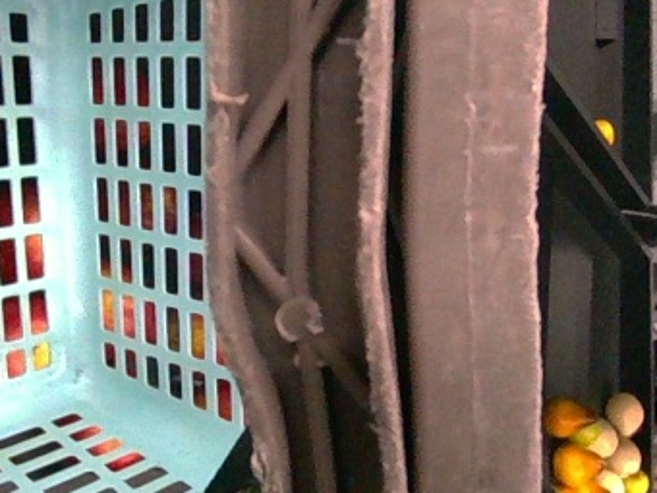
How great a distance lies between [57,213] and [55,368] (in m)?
0.077

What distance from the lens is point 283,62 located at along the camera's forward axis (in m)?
0.076

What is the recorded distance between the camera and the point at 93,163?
0.359m

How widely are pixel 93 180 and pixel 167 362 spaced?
0.092m

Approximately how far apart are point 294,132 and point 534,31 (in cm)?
2.4

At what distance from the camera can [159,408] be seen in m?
0.348

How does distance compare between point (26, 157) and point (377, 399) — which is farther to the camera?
point (26, 157)

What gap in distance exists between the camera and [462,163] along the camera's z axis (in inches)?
2.83

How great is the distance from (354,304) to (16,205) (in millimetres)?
305

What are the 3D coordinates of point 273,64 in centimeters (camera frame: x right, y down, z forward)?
(-0.5, -1.8, 7.6)

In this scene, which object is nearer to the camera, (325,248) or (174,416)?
(325,248)

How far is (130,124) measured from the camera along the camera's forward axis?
13.17 inches

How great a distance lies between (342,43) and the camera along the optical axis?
0.075 m

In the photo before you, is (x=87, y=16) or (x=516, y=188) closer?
(x=516, y=188)

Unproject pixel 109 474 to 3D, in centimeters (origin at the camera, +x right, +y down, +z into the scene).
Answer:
(-9.1, 9.4, 31.3)

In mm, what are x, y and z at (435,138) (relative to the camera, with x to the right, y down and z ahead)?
(10, -10, 72)

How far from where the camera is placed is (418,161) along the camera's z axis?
0.072 m

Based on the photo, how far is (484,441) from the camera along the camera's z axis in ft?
0.232

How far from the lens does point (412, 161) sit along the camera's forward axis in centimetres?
7.2
